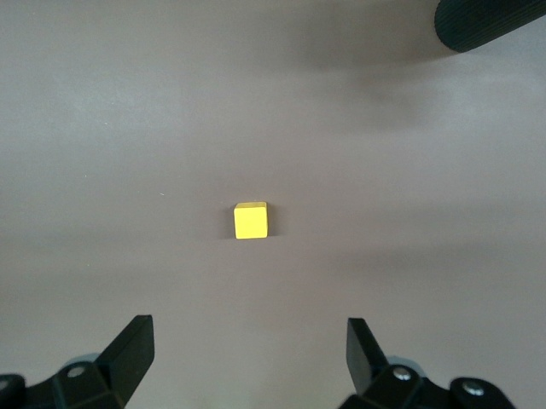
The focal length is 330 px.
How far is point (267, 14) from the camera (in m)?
0.51
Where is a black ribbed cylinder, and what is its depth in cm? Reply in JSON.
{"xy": [467, 25], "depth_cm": 44.0}
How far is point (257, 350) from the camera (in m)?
0.61
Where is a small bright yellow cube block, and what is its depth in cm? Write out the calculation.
Location: (251, 213)
Edge pixels: (235, 221), (267, 219)
Size in the image = √((267 - 235)² + (221 - 219)²) = 32 px
Actual size ≈ 5.0 cm
Distance from the camera = focal length · actual size / size in the image = 330 · 5.0 / 32 = 51.6 cm
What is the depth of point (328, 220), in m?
0.57
